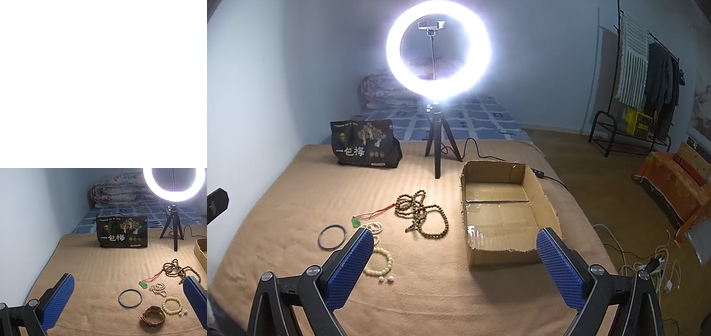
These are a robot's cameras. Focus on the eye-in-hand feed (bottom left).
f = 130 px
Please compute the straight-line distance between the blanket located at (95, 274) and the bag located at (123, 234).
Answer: approx. 22.2 centimeters
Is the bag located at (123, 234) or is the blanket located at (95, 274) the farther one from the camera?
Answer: the bag
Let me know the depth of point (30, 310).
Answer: approx. 7.0 centimeters
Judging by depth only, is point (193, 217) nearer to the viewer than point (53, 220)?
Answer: no
